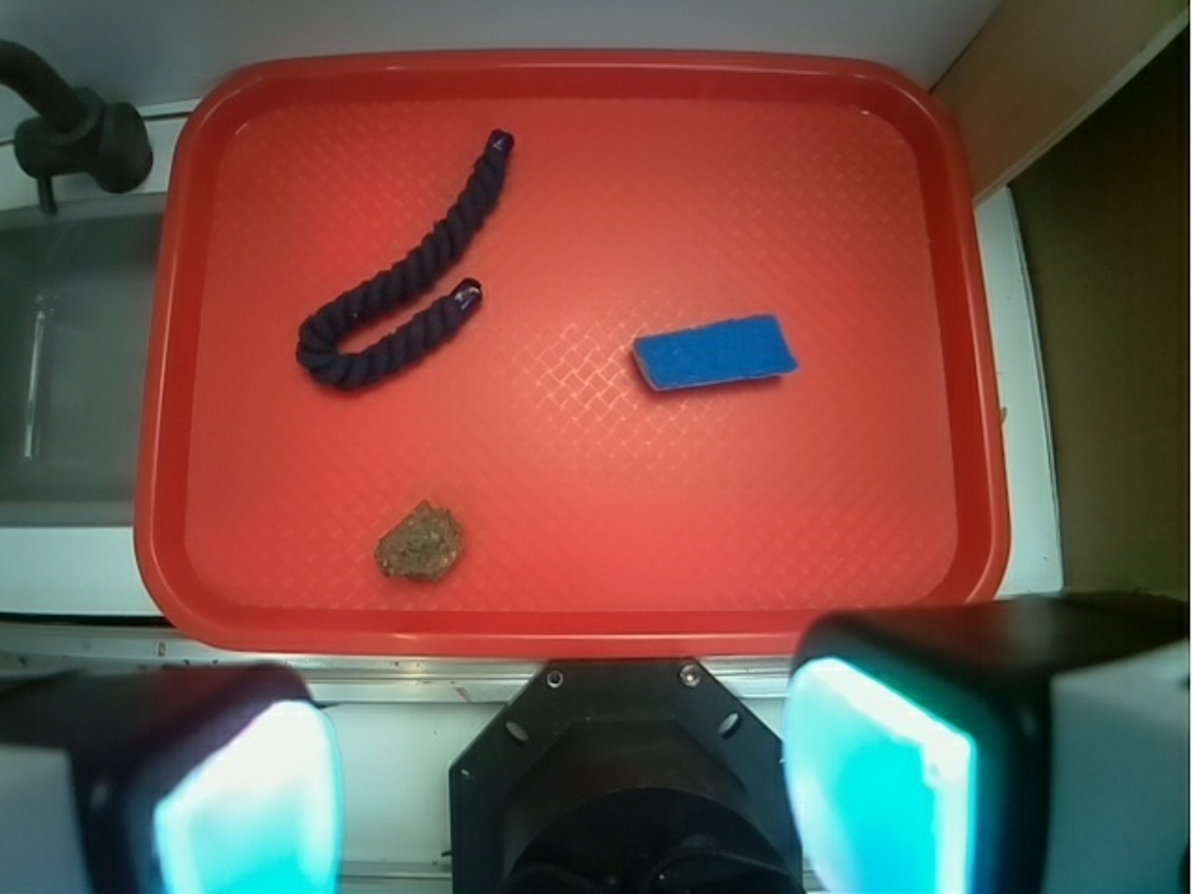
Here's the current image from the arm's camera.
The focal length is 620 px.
Operator: Tell me the width of the blue sponge at (716,354) in the real world. I need it in inches.
Robot: 1.1 inches or so.
Operator: Can you estimate how long the blue sponge at (716,354) is (inches)?
Robot: I'd guess 2.8 inches.
Operator: How much jaw opening does the brown rock at (421,542) require (inches)?
Robot: 1.5 inches wide.
